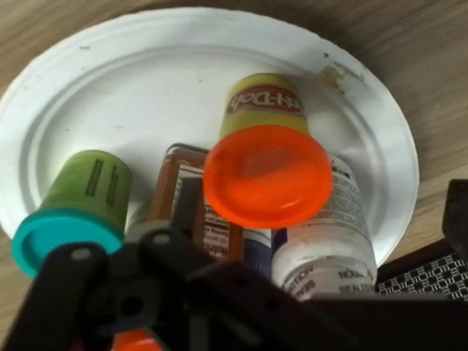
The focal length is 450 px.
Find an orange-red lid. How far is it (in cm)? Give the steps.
Position in the image: (267, 170)
Endpoints: (203, 176), (331, 176)
Size in the image = 331 - 203 = 128 px
Real size ≈ 5.0 cm
Distance from the camera = focal length × real size / size in the image = 450 × 5.0 / 128 = 17.6 cm
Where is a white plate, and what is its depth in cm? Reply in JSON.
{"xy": [119, 93], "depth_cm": 21.7}
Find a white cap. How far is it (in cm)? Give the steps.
Position in the image: (333, 274)
Endpoints: (284, 281), (368, 273)
Size in the image = √((368 - 284)² + (281 - 273)²) = 84 px
Real size ≈ 3.4 cm
Distance from the camera = focal length × real size / size in the image = 450 × 3.4 / 84 = 18.2 cm
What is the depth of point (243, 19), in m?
0.175
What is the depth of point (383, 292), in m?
0.273
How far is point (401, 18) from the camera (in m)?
0.196
